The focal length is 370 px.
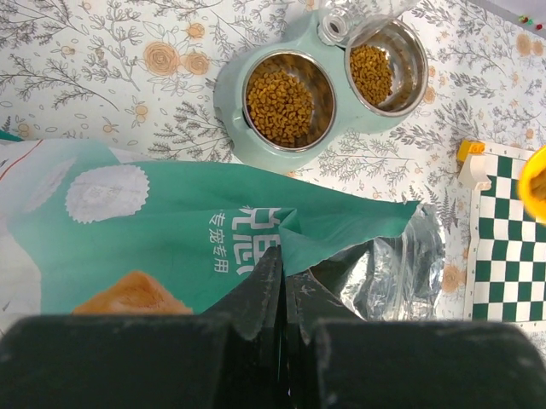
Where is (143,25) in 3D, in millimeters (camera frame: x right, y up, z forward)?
(-148, 205, 426)

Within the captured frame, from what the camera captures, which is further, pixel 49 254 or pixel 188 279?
pixel 49 254

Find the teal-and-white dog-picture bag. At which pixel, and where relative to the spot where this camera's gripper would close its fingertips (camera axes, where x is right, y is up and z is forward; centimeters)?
(137,229), offset (-7.2, 0.8, 3.7)

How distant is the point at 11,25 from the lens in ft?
1.258

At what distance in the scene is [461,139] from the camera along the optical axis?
596mm

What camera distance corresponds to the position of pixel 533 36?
0.662 m

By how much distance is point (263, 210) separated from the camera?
6.59 inches

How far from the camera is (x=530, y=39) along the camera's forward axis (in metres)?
0.658

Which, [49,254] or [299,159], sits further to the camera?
[299,159]

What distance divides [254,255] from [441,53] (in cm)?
57.1

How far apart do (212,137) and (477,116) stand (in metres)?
0.457

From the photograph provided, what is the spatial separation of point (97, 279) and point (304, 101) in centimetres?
34.9

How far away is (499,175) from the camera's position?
2.058 feet

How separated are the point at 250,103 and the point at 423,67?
0.252 m

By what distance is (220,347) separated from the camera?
34 mm

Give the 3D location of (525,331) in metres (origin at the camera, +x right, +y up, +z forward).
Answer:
(0.470, -0.237, 0.652)

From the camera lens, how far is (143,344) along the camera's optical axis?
33 millimetres

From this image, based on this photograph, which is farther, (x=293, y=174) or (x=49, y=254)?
(x=293, y=174)
